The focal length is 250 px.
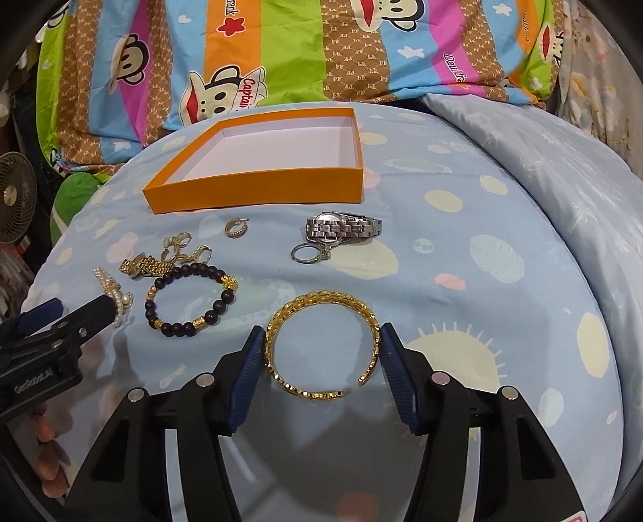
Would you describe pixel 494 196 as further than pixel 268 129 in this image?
No

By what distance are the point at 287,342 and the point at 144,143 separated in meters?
0.679

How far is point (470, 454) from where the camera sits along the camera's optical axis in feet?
0.249

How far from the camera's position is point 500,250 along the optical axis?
5.97 inches

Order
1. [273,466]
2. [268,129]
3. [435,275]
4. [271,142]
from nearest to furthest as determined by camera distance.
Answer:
[273,466] < [435,275] < [271,142] < [268,129]

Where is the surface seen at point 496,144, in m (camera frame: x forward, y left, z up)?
(0.238, -0.227, 0.166)

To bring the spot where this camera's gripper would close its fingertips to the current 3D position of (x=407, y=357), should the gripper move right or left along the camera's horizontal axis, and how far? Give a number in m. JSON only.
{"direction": "right", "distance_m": 0.031}

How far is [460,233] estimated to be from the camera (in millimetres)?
164

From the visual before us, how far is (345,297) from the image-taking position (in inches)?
5.28

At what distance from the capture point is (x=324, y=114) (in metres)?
0.305

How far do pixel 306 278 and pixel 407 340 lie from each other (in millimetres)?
67

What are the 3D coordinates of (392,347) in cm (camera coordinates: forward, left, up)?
(9.7, -2.8, -3.2)

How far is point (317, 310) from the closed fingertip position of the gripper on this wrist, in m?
0.016

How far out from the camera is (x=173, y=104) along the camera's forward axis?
0.422 m

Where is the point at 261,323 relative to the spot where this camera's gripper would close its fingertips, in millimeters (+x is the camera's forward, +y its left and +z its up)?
(0, 35, 8)

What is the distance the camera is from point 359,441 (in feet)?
0.294

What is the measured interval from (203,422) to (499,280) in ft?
0.570

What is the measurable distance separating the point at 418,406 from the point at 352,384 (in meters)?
0.047

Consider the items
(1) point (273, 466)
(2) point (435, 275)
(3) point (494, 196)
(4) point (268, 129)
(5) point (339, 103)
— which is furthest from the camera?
(5) point (339, 103)

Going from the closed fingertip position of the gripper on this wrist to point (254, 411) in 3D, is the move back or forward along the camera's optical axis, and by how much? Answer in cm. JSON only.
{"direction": "back", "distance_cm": 2.9}

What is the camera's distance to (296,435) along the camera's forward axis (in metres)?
0.093

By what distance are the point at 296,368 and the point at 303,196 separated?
13.1 centimetres

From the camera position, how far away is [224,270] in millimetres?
155

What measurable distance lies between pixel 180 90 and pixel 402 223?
23.80 inches

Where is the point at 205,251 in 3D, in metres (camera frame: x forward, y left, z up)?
(0.167, 0.086, 0.014)

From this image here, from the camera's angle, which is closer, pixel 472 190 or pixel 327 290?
pixel 327 290
